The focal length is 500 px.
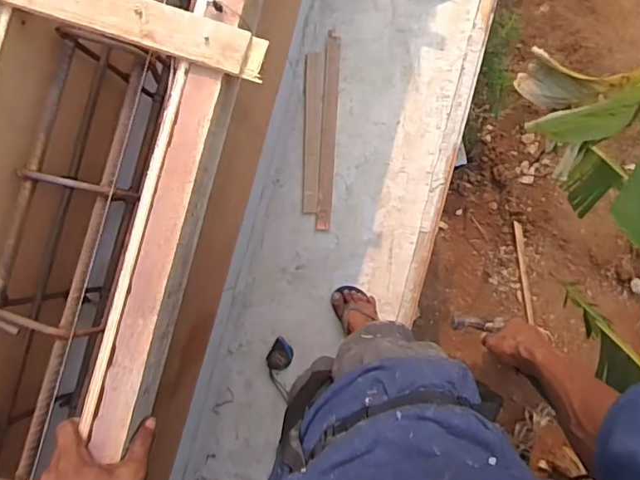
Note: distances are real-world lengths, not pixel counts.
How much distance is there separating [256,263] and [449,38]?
2.660 ft

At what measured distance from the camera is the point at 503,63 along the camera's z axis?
195.4 cm

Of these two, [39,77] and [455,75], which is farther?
[455,75]

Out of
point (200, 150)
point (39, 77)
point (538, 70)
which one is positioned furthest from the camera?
point (538, 70)

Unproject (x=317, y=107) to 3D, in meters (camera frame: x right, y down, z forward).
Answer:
(-0.006, -0.359, 1.351)

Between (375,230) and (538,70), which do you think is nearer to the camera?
(538,70)

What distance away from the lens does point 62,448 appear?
0.47 metres

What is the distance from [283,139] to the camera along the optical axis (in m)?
1.33

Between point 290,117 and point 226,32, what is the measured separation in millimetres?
890

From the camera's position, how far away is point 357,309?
1.32 m

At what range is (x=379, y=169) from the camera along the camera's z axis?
1.35 m

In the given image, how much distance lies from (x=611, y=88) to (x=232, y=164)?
2.445ft

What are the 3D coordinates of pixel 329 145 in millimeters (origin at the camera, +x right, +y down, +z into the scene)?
(26, -257, 1356)

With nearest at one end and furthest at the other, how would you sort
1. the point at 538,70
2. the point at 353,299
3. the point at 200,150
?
the point at 200,150 < the point at 538,70 < the point at 353,299

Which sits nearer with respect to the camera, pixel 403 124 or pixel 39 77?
pixel 39 77

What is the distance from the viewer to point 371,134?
135.6 centimetres

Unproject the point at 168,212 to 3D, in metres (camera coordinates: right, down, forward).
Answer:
(-0.143, -0.026, 0.479)

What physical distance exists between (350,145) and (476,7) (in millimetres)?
513

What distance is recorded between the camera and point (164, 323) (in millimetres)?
506

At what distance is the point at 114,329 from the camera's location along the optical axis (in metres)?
0.48

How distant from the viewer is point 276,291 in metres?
1.38

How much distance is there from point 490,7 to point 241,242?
0.94 meters

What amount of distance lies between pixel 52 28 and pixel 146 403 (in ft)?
1.30
